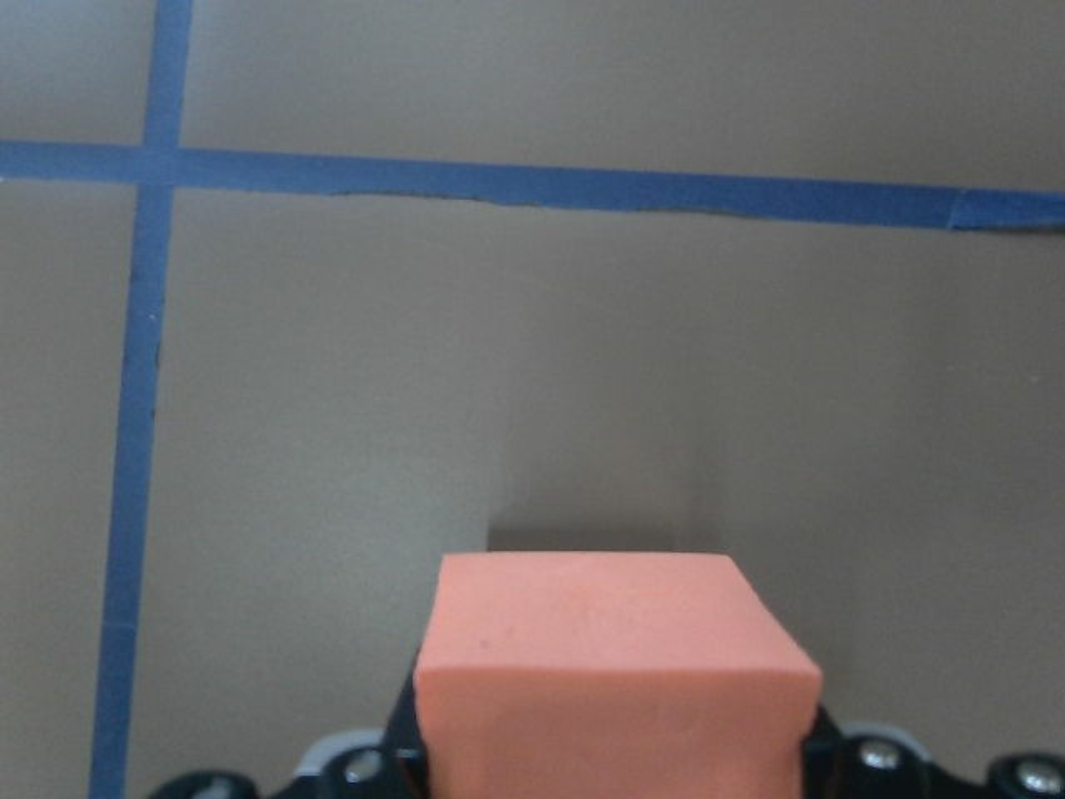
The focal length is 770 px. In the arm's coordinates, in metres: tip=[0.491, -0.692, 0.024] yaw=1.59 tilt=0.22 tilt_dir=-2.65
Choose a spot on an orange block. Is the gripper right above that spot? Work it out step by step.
Orange block: pixel (583, 674)
Spot straight below the gripper: (593, 680)
Gap right in the picture ≈ 0.001 m
Gap up in the picture ≈ 0.013 m
Picture right, in the arm's axes = (cos(yaw), sin(yaw)) = (cos(1.59), sin(1.59)) = (-0.019, 1.000)
Picture up, in the arm's axes = (-sin(yaw), cos(yaw)) = (-1.000, -0.019)
Move = gap right × picture right + gap up × picture up = 0.001 × (-0.019, 1.000) + 0.013 × (-1.000, -0.019) = (-0.013, 0.001) m
Goal = tip + move = (0.491, -0.692) + (-0.013, 0.001) = (0.478, -0.691) m
Distance to move = √((-0.013)² + 0.001²) = 0.013 m
Lined up (within 0.02 m)? 0.013 < 0.02, so yes
